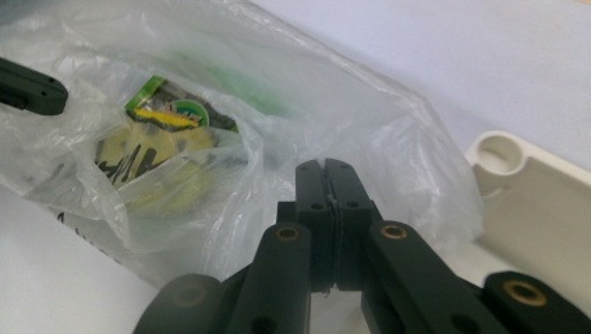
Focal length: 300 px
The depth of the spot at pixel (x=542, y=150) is 11 cm.
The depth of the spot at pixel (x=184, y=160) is 20 cm.
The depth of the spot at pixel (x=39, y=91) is 19 cm.
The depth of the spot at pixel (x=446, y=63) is 23 cm.
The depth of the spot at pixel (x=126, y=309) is 20 cm.
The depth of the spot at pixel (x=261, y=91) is 23 cm.
